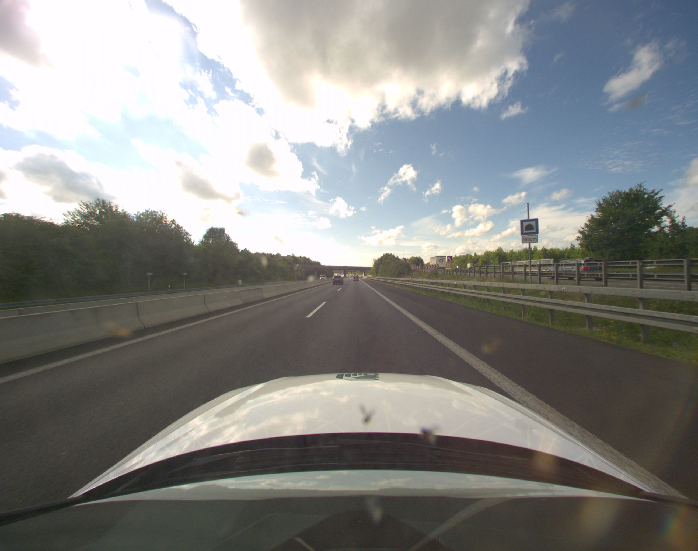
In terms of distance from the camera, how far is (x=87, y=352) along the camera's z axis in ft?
18.0

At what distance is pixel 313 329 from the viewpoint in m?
7.44

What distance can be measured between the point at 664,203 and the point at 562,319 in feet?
96.3

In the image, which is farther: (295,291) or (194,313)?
(295,291)

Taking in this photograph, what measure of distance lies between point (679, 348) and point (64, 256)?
3811 centimetres

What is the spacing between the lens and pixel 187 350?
5505 millimetres

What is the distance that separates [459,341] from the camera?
5940mm

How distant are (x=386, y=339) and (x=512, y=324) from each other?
4.31 meters

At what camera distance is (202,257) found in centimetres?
4890

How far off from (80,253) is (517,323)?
3755cm

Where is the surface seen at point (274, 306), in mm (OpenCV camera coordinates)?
(-4178, 1667, 13636)

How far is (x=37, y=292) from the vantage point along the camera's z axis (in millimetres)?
21602

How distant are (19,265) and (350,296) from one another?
2569cm

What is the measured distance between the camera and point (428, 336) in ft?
21.3

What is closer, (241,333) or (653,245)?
(241,333)

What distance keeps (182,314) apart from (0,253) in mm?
22445

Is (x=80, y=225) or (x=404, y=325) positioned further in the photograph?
(x=80, y=225)

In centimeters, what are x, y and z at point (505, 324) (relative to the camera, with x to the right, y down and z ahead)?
(455, 150, 787)

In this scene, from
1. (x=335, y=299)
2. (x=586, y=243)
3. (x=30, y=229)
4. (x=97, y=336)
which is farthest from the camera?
(x=586, y=243)

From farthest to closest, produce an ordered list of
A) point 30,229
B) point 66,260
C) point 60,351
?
point 66,260
point 30,229
point 60,351

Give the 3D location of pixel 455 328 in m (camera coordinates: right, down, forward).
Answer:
(2.86, 1.52, 7.32)

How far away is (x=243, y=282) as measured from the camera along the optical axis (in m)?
60.0

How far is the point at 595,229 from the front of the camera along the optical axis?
28469mm
